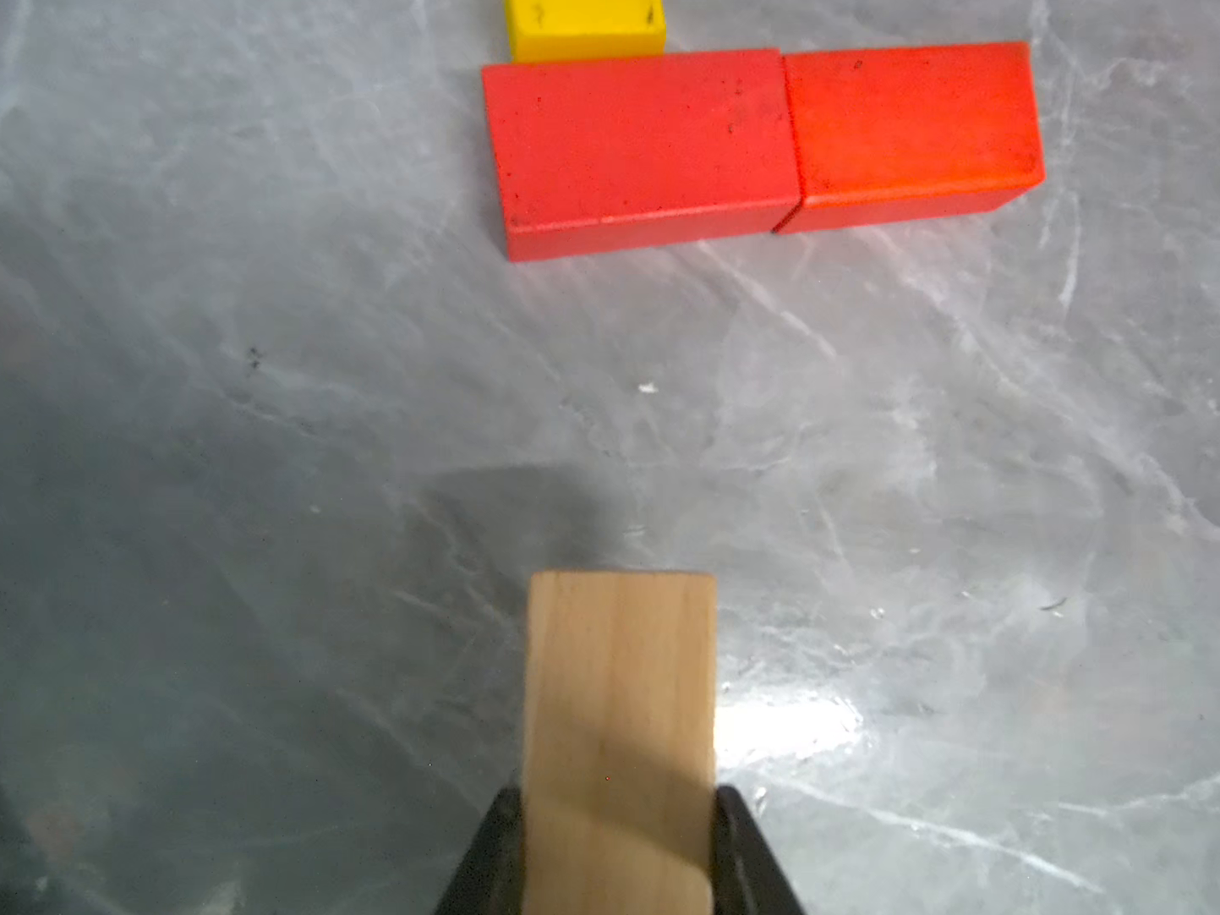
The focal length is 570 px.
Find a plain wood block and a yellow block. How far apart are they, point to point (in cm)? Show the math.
Plain wood block: at (632, 699), depth: about 8.1 cm
Yellow block: at (565, 19), depth: about 10.7 cm
Difference in the image plane: about 11.2 cm
Depth difference = 10.7 - 8.1 = 2.6 cm
Straight-line distance = sqrt(difference in the image plane^2 + depth difference^2) = sqrt(11.2^2 + 2.6^2) = 11.5 cm
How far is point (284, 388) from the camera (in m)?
0.11
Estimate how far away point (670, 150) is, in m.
0.11
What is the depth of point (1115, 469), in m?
0.15
